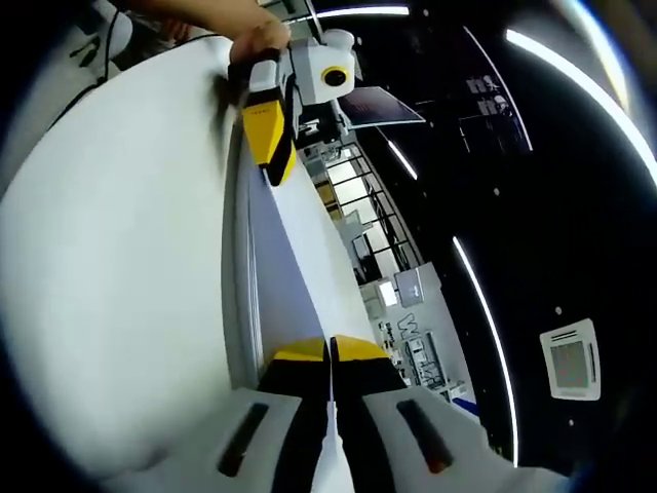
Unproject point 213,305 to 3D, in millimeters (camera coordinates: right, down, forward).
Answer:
(-55, 29, 89)

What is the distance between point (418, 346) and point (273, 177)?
5.28m

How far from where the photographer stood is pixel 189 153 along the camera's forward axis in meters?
0.10

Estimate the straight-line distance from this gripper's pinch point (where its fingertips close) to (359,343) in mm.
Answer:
32

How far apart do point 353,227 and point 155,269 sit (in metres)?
3.12

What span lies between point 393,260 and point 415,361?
262.1 cm

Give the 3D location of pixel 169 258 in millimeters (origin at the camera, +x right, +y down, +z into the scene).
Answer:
(-66, 6, 71)

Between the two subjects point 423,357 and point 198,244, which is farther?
point 423,357

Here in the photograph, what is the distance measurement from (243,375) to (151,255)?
0.228ft

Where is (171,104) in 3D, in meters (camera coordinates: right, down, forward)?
(-0.098, -0.087, 0.086)

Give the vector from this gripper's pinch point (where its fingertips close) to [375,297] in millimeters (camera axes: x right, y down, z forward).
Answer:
(642, 714, 2852)

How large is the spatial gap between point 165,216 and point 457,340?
5.75m

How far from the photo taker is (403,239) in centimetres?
547.1

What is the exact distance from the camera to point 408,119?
519mm

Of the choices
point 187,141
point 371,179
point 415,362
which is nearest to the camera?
point 187,141

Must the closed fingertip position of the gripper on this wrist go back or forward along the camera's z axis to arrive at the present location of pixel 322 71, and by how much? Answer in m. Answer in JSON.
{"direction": "forward", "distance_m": 0.041}

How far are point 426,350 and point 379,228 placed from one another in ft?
11.14

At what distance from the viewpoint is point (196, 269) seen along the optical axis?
8.7cm

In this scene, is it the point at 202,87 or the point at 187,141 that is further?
the point at 202,87

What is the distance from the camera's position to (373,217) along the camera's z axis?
575.7cm

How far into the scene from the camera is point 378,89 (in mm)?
681

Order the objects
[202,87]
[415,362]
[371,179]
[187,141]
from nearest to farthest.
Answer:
[187,141], [202,87], [415,362], [371,179]

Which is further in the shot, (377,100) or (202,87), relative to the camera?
(377,100)

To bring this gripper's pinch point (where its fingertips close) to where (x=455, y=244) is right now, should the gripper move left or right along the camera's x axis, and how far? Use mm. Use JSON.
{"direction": "right", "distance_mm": 2261}

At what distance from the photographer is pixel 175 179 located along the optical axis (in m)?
0.09

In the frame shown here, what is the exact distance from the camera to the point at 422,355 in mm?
4221

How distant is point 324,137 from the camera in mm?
644
